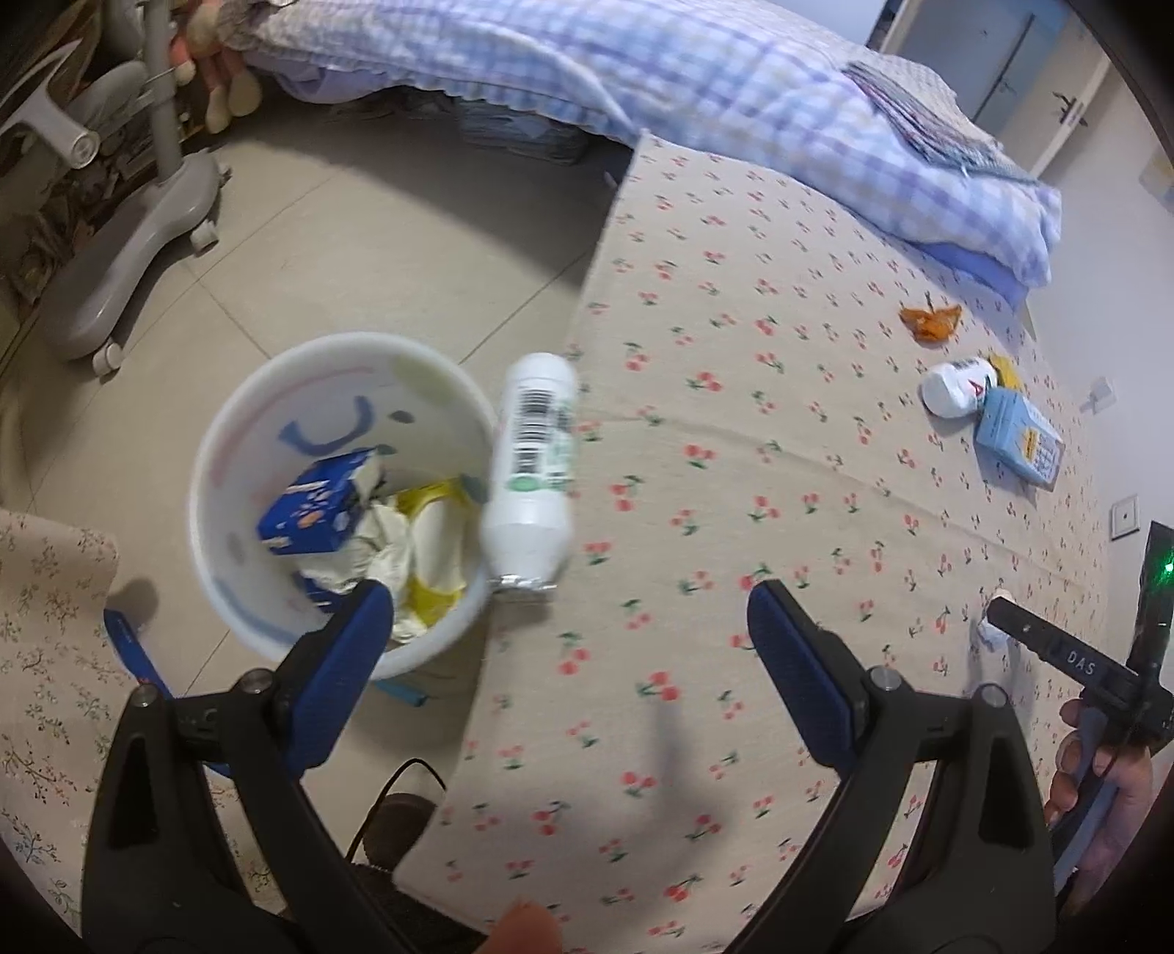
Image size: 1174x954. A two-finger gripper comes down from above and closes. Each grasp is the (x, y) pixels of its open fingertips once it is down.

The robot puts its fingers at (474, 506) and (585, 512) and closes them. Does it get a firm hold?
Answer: Yes

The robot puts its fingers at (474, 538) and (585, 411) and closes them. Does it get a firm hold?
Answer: No

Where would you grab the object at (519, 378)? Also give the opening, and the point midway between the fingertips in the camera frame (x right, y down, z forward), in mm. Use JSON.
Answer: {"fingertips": [[473, 467], [593, 473]], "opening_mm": 56, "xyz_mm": [-17, 4, 207]}

